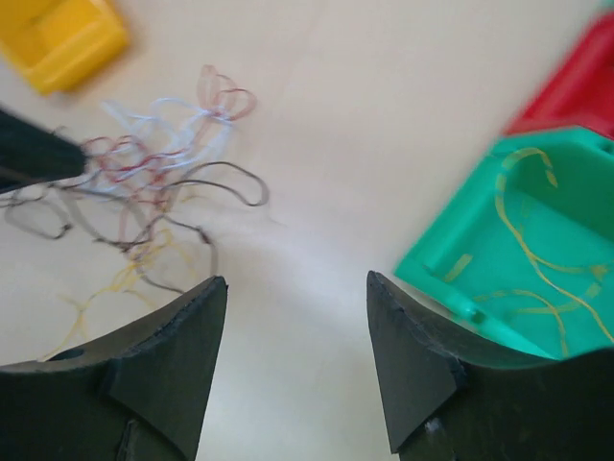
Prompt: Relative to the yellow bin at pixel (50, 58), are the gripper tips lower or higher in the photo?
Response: The gripper tips are lower in the photo.

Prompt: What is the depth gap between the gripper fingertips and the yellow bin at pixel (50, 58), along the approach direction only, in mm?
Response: The yellow bin at pixel (50, 58) is 322 millimeters ahead.

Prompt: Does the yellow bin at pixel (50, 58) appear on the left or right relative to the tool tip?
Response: Pretty sure it's left.

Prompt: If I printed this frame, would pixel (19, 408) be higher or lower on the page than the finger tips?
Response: Pixel (19, 408) is lower in the frame.

